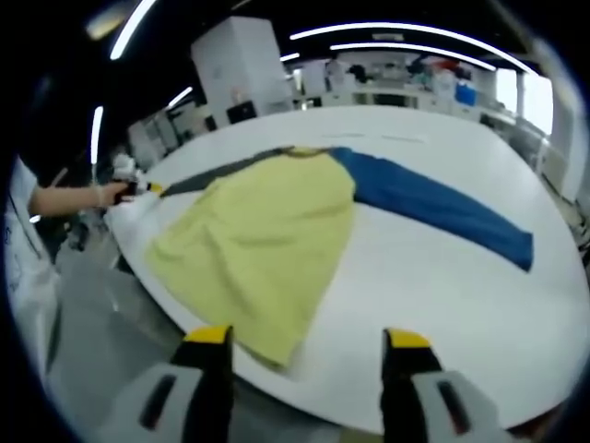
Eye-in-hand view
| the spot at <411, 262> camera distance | 0.182 meters. |
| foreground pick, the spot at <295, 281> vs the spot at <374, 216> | The spot at <295, 281>. |
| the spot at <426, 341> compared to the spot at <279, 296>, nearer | The spot at <426, 341>. |
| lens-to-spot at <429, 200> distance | 0.238 meters. |
